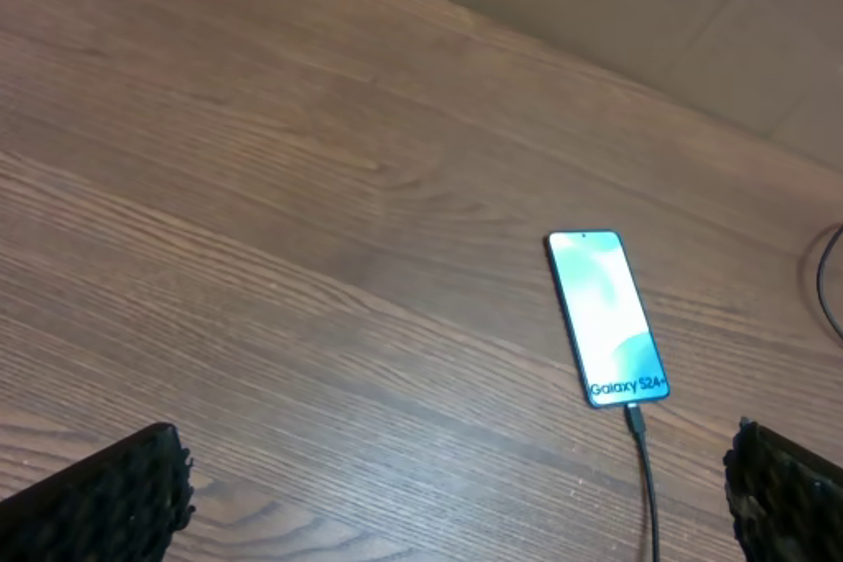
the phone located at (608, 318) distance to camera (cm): 46
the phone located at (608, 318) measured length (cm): 15
